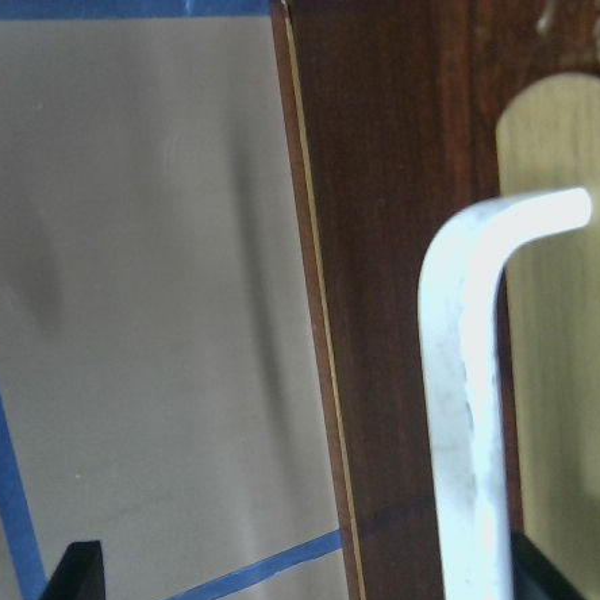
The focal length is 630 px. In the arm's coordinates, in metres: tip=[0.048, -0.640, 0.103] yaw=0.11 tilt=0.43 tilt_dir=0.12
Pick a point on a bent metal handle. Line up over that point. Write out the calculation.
Bent metal handle: pixel (468, 256)
Spot straight below the gripper: (166, 444)
Gap right in the picture ≈ 0.018 m
Gap up in the picture ≈ 0.074 m
Picture right, in the arm's axes = (cos(yaw), sin(yaw)) = (cos(0.11), sin(0.11)) = (0.994, 0.110)
Picture up, in the arm's axes = (-sin(yaw), cos(yaw)) = (-0.110, 0.994)
Move = gap right · picture right + gap up · picture up = 0.018 · (0.994, 0.110) + 0.074 · (-0.110, 0.994) = (0.010, 0.076) m
Goal = tip + move = (0.048, -0.640) + (0.010, 0.076) = (0.058, -0.564) m
Distance to move = √(0.010² + 0.076²) = 0.077 m
Already lined up (within 0.02 m)? 0.077 ≥ 0.02, so no
